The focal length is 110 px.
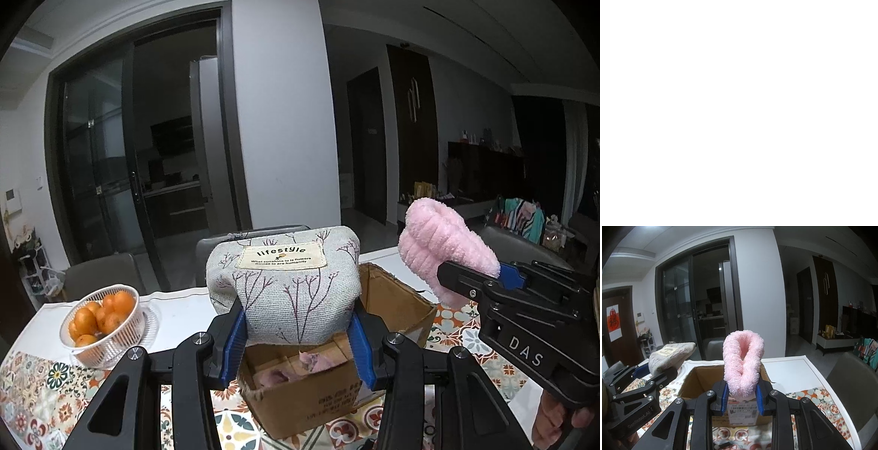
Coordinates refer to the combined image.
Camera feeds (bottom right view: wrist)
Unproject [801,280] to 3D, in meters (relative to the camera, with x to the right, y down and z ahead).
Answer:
(1.761, -1.886, 2.307)

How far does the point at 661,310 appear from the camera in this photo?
151.4cm

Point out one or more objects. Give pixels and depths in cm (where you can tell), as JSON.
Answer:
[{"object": "fluffy pink headband", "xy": [743, 362]}, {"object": "pouch", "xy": [671, 355], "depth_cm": 12.5}, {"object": "patterned runner", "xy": [824, 405]}, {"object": "table", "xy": [791, 369], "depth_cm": 50.2}]

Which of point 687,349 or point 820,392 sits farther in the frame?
point 820,392

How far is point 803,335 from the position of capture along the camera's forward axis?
113.04 inches

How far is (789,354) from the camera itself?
6.939 ft

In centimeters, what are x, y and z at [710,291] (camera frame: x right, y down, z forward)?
(-106.0, -180.3, 317.0)

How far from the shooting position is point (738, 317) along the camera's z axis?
1374mm

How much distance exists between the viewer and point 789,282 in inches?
109.25

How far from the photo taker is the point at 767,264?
106.0 cm

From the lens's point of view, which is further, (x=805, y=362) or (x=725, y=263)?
(x=725, y=263)

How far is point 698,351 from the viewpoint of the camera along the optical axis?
1.787 metres

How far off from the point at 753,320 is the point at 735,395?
4.360 ft

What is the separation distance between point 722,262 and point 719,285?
1.899 m

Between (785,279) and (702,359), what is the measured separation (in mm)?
3358

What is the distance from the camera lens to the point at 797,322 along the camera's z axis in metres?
3.059

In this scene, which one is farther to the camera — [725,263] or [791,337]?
[791,337]

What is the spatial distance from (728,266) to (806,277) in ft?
7.141
